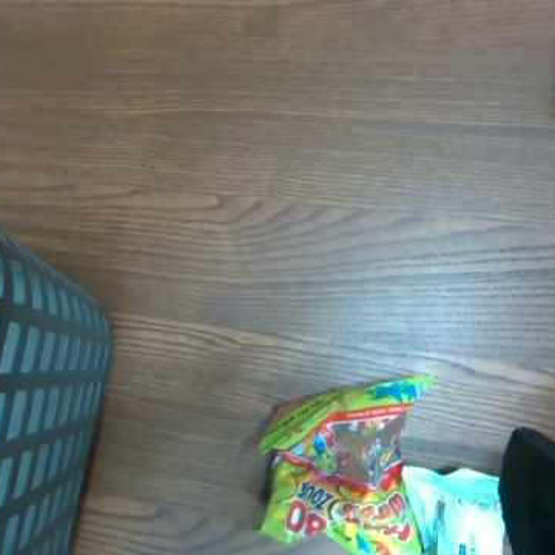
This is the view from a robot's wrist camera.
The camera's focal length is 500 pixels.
1. Tell me which way, left or right, the TCP should go for the snack packet at pixel (332, 433).
Going by the photo, right.
2. The snack packet at pixel (332, 433) — how far ahead of the fingertips along the approach axis? A rough figure will do.
222 millimetres along the approach axis.
